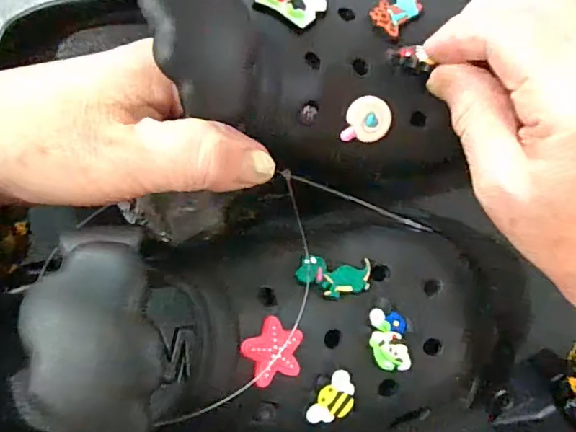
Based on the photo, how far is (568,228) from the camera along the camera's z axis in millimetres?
178

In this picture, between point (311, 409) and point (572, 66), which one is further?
point (311, 409)

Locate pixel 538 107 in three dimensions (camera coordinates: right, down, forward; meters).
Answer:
(0.080, -0.035, 0.170)

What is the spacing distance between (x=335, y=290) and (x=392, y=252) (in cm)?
3.1

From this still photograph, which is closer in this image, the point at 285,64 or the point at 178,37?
the point at 178,37

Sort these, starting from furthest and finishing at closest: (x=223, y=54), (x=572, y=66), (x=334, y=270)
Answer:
1. (x=334, y=270)
2. (x=223, y=54)
3. (x=572, y=66)

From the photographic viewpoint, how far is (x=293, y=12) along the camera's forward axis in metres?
0.214

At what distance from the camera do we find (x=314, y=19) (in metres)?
0.217

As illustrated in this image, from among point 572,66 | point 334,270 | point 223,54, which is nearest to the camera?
point 572,66

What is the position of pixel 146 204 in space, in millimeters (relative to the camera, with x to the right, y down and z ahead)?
(-78, -6, 292)

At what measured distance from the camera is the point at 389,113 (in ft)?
0.737

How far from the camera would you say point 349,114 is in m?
0.222

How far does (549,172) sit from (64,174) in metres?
0.157

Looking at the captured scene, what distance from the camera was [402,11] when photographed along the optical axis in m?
0.230

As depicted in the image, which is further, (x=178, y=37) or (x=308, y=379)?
(x=308, y=379)

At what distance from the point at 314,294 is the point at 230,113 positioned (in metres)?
0.077

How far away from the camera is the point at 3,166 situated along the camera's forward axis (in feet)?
0.563

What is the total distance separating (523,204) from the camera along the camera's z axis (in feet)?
0.604

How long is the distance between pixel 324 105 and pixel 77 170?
0.329 feet

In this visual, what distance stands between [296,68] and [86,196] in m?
0.094

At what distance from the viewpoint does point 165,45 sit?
0.176 metres

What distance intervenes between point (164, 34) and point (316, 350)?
128 millimetres

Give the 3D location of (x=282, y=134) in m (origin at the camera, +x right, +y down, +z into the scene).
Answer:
(-0.002, -0.033, 0.213)
